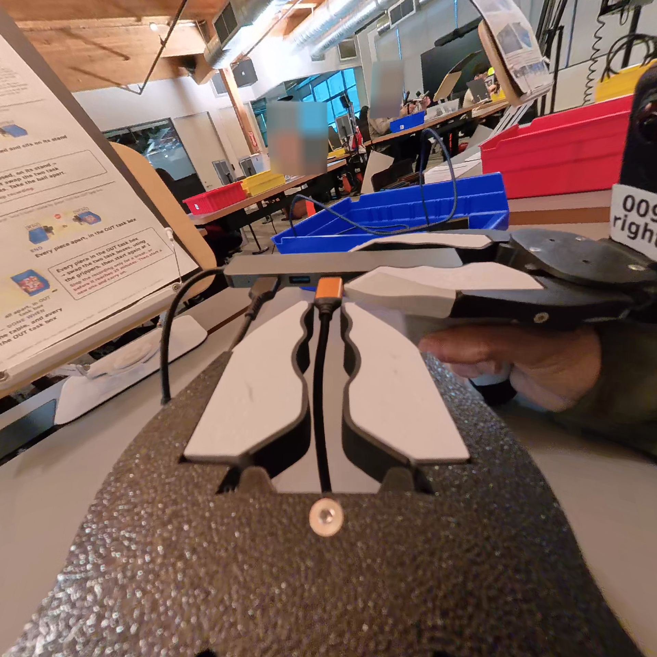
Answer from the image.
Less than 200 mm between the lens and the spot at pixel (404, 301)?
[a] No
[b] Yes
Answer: b
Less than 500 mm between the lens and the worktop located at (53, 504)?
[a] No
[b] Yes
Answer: b
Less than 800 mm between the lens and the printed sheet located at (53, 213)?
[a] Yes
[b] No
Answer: a
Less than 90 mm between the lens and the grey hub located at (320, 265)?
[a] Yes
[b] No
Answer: b
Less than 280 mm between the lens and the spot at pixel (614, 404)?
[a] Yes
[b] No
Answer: a
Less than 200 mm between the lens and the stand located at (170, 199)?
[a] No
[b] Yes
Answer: a
